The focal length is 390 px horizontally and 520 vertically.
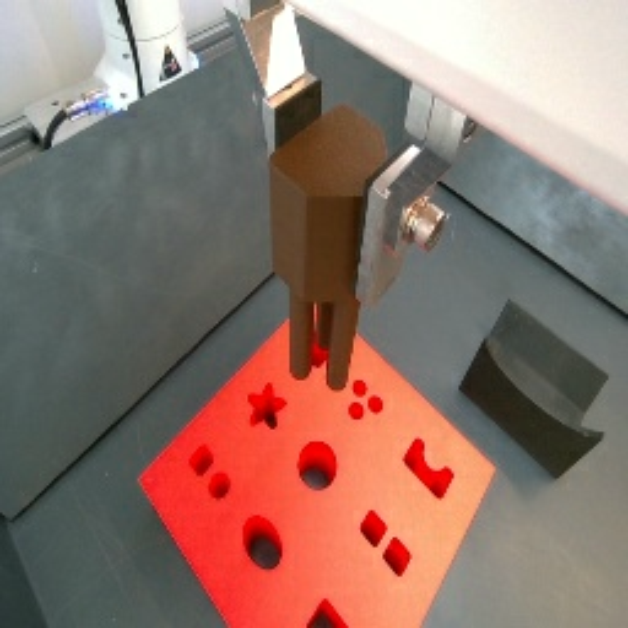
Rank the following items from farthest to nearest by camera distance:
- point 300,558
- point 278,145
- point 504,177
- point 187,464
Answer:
point 504,177
point 187,464
point 300,558
point 278,145

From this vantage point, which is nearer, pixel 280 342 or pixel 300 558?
pixel 300 558

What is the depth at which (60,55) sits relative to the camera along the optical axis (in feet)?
2.267

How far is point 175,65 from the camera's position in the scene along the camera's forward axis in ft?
1.905

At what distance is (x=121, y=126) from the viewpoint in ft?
1.313

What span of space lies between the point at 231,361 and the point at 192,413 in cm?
6.3

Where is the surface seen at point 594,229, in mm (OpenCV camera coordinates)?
(369, -84, 487)

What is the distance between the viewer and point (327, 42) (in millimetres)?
503

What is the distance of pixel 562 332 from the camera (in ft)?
1.605

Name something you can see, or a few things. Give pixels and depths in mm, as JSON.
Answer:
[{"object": "red block", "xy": [271, 504], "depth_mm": 327}]

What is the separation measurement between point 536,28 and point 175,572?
384mm

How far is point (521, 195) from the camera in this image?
1.775 feet

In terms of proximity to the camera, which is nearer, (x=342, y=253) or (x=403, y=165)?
(x=403, y=165)

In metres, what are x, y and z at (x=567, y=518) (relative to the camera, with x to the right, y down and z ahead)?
(0.261, 0.151, 0.379)

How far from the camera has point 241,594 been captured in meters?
0.294

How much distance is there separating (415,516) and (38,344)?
368 millimetres

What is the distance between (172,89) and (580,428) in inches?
19.40

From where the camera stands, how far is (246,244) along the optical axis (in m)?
0.486
